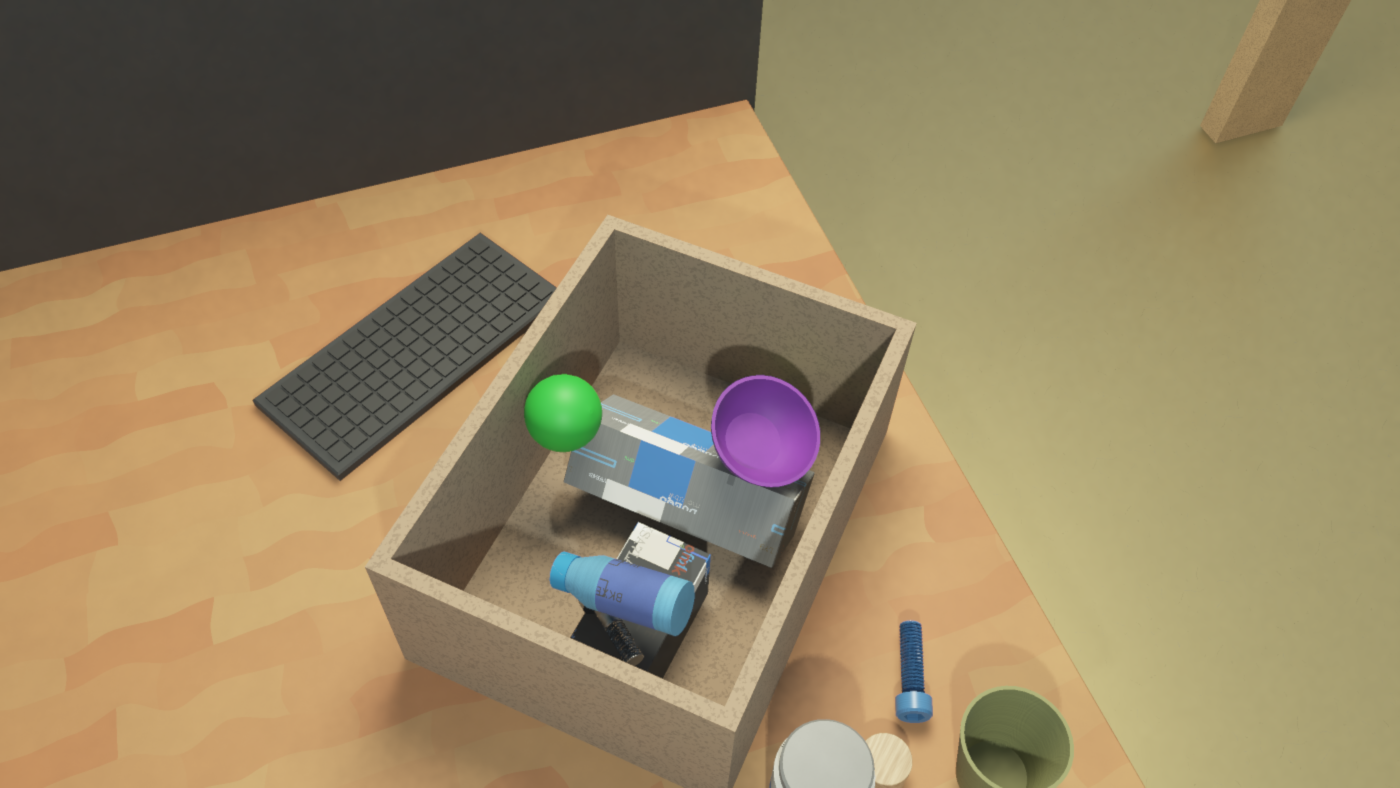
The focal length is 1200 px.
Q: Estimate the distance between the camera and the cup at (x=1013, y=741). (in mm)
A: around 984mm
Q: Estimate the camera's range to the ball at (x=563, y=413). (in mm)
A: around 992mm
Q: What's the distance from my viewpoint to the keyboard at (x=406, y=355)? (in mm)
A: around 1197mm
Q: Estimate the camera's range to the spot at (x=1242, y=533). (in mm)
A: around 1873mm
